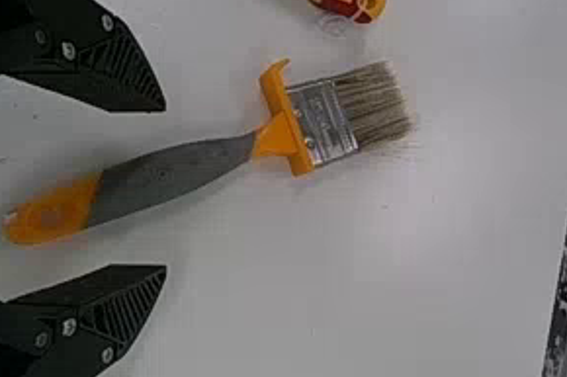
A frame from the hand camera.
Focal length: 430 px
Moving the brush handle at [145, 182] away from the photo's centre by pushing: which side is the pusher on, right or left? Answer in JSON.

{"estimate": "right"}

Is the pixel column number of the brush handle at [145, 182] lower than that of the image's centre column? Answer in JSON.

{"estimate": "yes"}

